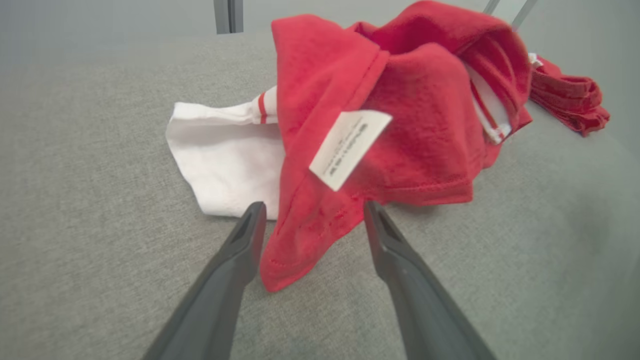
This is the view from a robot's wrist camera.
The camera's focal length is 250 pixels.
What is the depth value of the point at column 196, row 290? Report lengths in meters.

approx. 0.06 m

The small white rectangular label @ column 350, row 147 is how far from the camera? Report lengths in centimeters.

approx. 9 cm

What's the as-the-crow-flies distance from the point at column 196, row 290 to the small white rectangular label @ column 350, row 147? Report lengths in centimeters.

approx. 6 cm

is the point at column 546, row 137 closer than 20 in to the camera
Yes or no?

yes

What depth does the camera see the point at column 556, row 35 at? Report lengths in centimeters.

approx. 75 cm

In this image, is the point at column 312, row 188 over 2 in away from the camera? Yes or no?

yes

